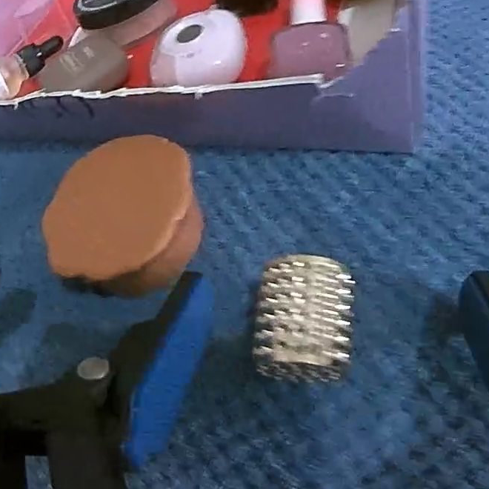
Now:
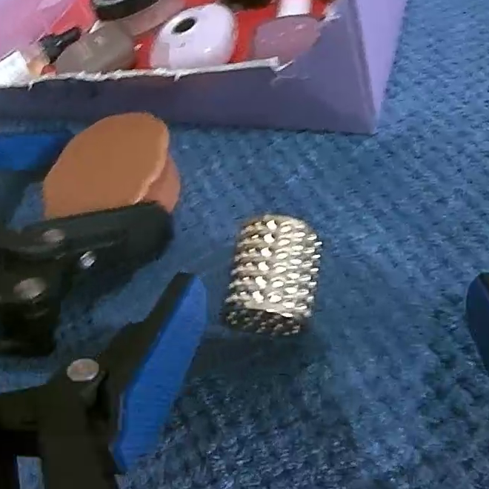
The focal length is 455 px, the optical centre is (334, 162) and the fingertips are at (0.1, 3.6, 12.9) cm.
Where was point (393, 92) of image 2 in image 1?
[428, 107]
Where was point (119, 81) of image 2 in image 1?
[125, 99]
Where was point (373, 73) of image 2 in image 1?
[421, 89]
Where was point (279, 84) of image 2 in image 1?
[320, 103]
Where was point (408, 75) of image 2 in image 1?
[441, 88]
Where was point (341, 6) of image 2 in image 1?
[401, 18]
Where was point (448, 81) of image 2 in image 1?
[484, 93]
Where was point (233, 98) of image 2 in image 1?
[260, 117]
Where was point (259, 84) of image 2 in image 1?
[295, 102]
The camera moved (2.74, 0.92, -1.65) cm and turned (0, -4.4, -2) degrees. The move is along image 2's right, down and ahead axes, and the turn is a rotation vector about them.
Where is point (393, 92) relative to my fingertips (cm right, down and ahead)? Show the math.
In image 1: (428, 107)
Lens distortion: small
Without the rotation = (428, 107) rotated by (0, 4.4, 2) degrees = (467, 110)
Parallax in x = 467 - 393 = 74 px
Pixels from centre = 467 - 334 = 133 px
Depth = (focal length * move right - pixels from centre * move ahead) / parallax = (455 * 2.74 - 133 * (-1.65)) / 74 = (1246.7 - (-219.45)) / 74 = 1466.15 / 74 = 19.8 cm
Right of the camera = (x - centre x) * depth / focal length = (393 - 334) * 19.8 / 455 = 2.6 cm
Down from the camera = (y - centre y) * depth / focal length = (92 - 162) * 19.8 / 455 = -3.0 cm
From the fingertips = (right, down, depth) - fingertips = (2.6, -3.0, 19.8) - (0.1, 3.6, 12.9) = (2.5, -6.6, 6.9) cm
Between the fingers? no
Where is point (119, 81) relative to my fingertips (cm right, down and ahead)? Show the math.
In image 1: (125, 99)
Lens distortion: too large to triangulate
Depth ~ 17.7 cm
Right of the camera ~ -9.2 cm
Down from the camera ~ -3.5 cm
From the fingertips = (right, down, depth) - fingertips = (-9.2, -3.5, 17.7) - (0.1, 3.6, 12.9) = (-9.3, -7.1, 4.8) cm
Between the fingers? no
